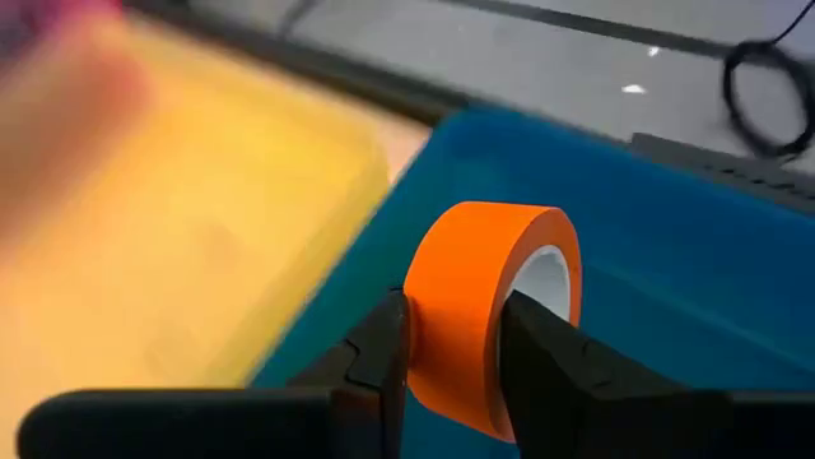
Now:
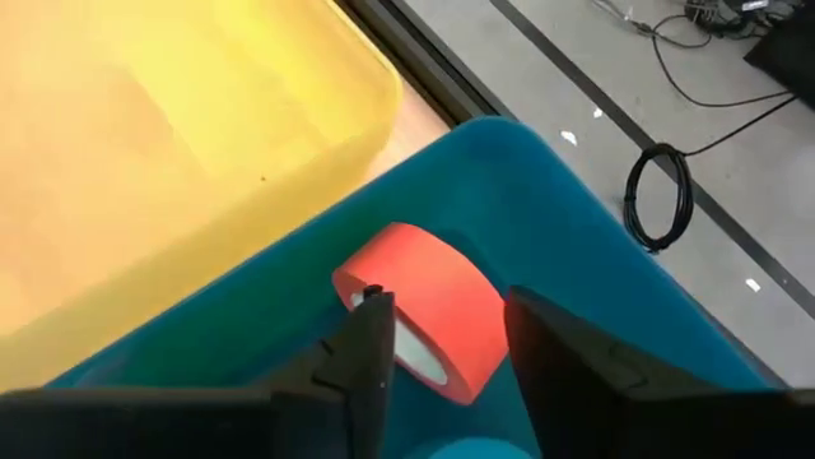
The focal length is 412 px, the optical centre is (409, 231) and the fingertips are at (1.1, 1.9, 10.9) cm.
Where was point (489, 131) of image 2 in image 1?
[464, 124]
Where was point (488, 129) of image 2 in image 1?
[460, 123]
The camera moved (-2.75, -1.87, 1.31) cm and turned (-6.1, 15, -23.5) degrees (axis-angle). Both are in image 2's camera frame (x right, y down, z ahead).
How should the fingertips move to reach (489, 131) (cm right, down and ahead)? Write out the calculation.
Same point in image 1: (464, 124)
Lens distortion: small
Without the rotation = (464, 124) rotated by (6.1, -15, 23.5) degrees = (406, 88)
Parallax in x = 406 - 489 = -83 px
Pixels from centre = 406 - 409 = -3 px
Depth = (focal length * move right - pixels from centre * move ahead) / parallax = (412 * (-2.75) - (-3) * 1.31) / (-83) = (-1133 - (-3.93)) / (-83) = -1129.07 / (-83) = 13.6 cm
Right of the camera = (x - centre x) * depth / focal length = (489 - 409) * 13.6 / 412 = 2.6 cm
Down from the camera = (y - centre y) * depth / focal length = (131 - 231) * 13.6 / 412 = -3.3 cm
From the fingertips = (right, down, depth) - fingertips = (2.6, -3.3, 13.6) - (1.1, 1.9, 10.9) = (1.5, -5.2, 2.7) cm
Between the fingers? no
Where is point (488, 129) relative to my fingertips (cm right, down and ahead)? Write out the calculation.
Same point in image 1: (460, 123)
Lens distortion: small
Without the rotation = (460, 123) rotated by (6.1, -15, 23.5) degrees = (403, 85)
Parallax in x = 403 - 488 = -85 px
Pixels from centre = 403 - 409 = -6 px
Depth = (focal length * move right - pixels from centre * move ahead) / parallax = (412 * (-2.75) - (-6) * 1.31) / (-85) = (-1133 - (-7.86)) / (-85) = -1125.14 / (-85) = 13.2 cm
Right of the camera = (x - centre x) * depth / focal length = (488 - 409) * 13.2 / 412 = 2.5 cm
Down from the camera = (y - centre y) * depth / focal length = (129 - 231) * 13.2 / 412 = -3.3 cm
From the fingertips = (right, down, depth) - fingertips = (2.5, -3.3, 13.2) - (1.1, 1.9, 10.9) = (1.4, -5.2, 2.3) cm
Between the fingers? no
